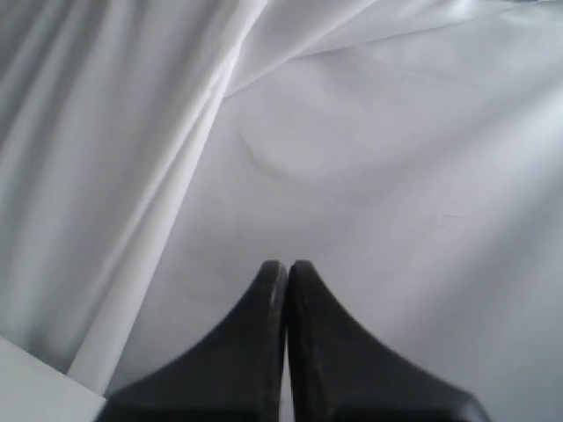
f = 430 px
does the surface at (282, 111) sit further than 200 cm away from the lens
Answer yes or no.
No

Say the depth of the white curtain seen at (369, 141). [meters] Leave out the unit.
0.782

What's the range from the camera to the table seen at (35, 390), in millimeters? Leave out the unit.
753

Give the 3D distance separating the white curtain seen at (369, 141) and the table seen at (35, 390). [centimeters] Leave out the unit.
72.7

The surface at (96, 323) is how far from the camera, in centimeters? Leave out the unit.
84.8

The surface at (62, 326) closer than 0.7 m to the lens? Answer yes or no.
No

